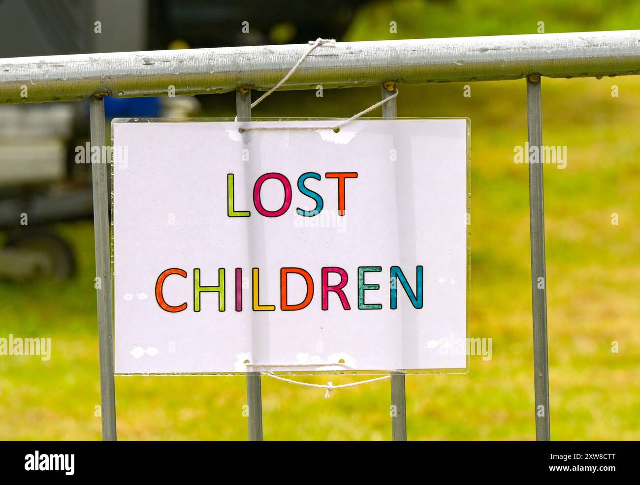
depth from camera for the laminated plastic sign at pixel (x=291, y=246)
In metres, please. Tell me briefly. Estimated at 0.910 metres.
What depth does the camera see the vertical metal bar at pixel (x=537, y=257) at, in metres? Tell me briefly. Roughly 0.918 metres.
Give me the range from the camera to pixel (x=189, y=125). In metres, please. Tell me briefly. 0.908 metres or so.
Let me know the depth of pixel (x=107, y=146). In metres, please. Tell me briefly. Close to 0.924 metres.
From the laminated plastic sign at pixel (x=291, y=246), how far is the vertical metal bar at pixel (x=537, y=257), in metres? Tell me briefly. Estimated: 0.204 metres.
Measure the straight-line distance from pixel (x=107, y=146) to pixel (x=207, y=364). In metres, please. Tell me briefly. Best guess: 0.200 metres.
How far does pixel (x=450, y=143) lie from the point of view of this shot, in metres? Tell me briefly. Roughly 0.907 metres.
